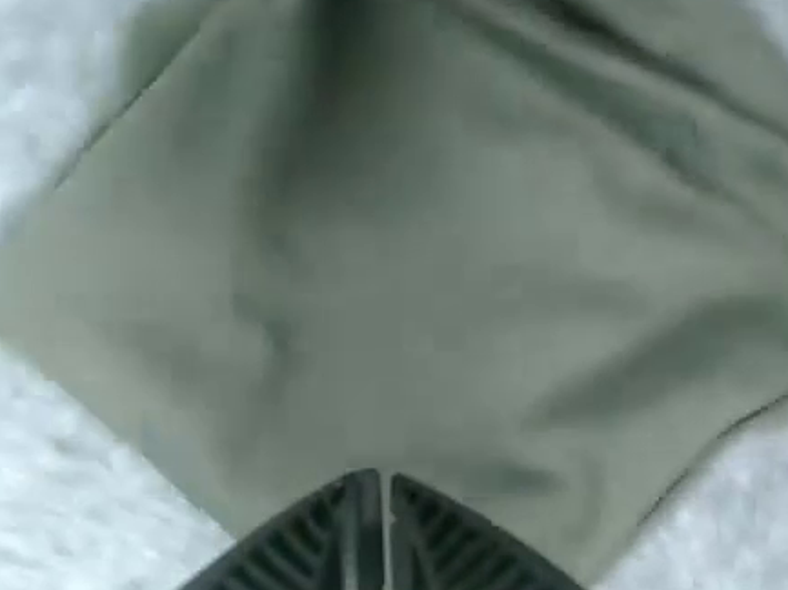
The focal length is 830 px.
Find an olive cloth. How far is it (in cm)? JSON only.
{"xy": [479, 210], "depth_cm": 17.3}
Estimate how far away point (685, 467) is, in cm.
19.8
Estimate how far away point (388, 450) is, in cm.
19.9
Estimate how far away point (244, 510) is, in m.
0.207
